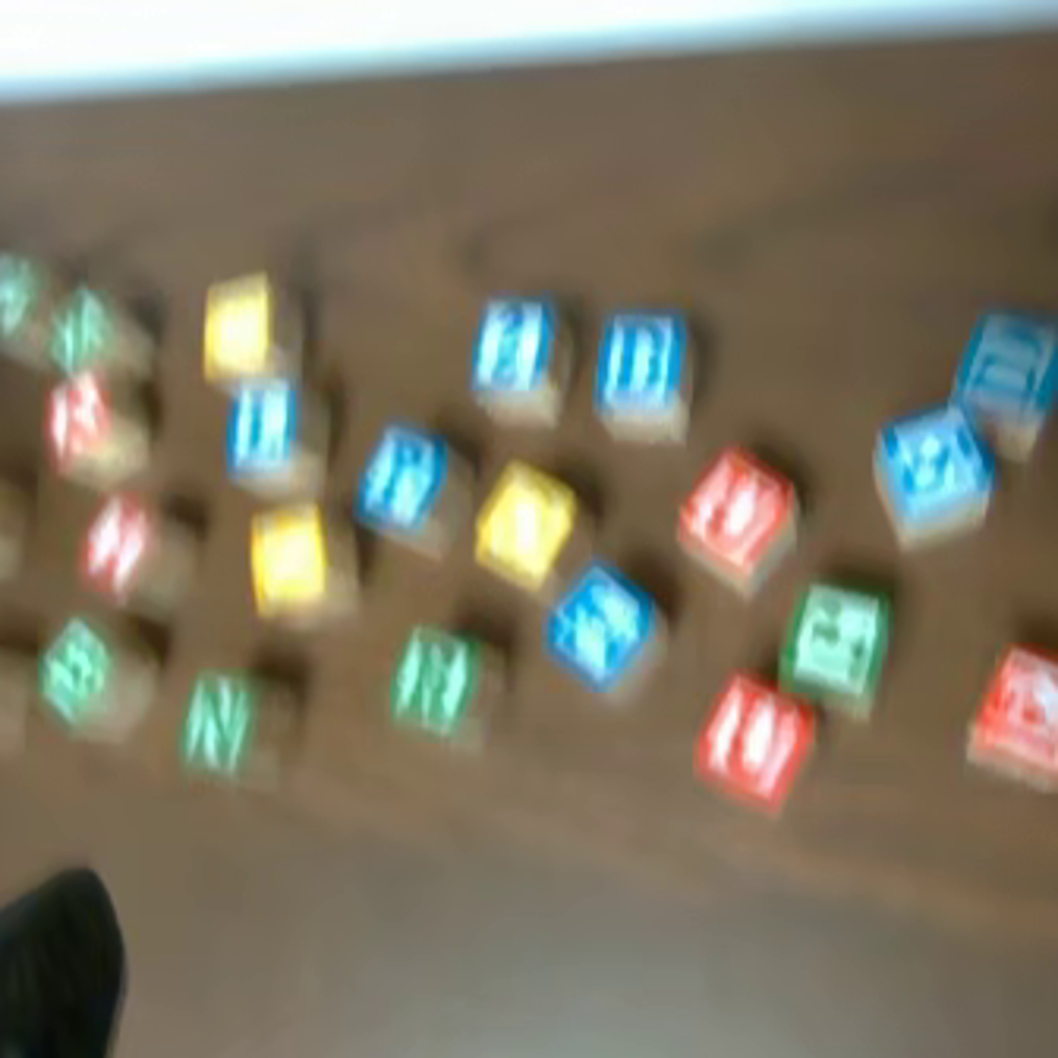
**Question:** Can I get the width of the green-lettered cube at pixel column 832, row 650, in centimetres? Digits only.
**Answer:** 3.1

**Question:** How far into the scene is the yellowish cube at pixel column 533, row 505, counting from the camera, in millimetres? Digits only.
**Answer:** 375

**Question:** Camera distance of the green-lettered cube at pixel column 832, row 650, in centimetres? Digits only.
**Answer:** 33.1

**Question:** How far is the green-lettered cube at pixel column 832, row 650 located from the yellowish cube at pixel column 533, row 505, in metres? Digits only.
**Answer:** 0.118

